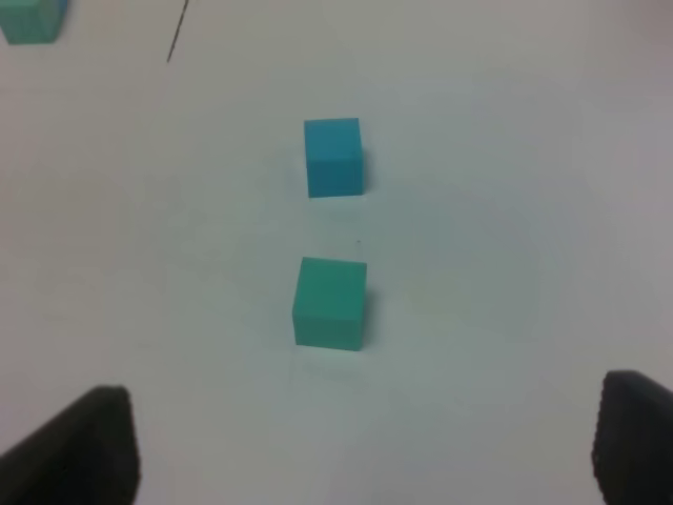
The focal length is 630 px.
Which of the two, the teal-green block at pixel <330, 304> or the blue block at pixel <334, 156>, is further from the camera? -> the blue block
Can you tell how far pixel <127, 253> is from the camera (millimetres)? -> 437 millimetres
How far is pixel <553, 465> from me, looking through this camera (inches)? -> 13.4 inches
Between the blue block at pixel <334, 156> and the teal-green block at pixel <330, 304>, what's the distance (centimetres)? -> 12.0 centimetres
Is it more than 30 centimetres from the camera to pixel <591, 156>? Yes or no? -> yes
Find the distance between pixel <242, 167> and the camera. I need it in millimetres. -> 488 millimetres
